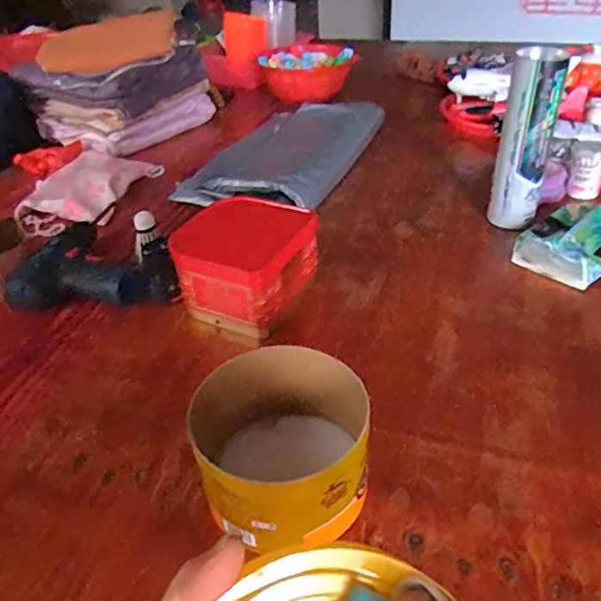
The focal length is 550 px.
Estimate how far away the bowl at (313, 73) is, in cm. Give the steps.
Endpoints: (258, 65), (358, 60)
Real size ≈ 23.2 cm
Size in the image = √((358 − 258)² + (65 − 60)²) = 100 px
Depth = focal length × real size / size in the image = 550 × 23.2 / 100 = 127.6 cm
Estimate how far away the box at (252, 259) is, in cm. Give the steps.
Endpoints: (169, 252), (317, 252)
Real size ≈ 17.9 cm
Size in the image = 317 − 169 = 148 px
Depth = focal length × real size / size in the image = 550 × 17.9 / 148 = 66.5 cm
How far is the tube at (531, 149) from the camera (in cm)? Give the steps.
Endpoints: (545, 46), (506, 229)
Real size ≈ 25.4 cm
Size in the image = √((545 − 506)² + (229 − 46)²) = 187 px
Depth = focal length × real size / size in the image = 550 × 25.4 / 187 = 74.7 cm
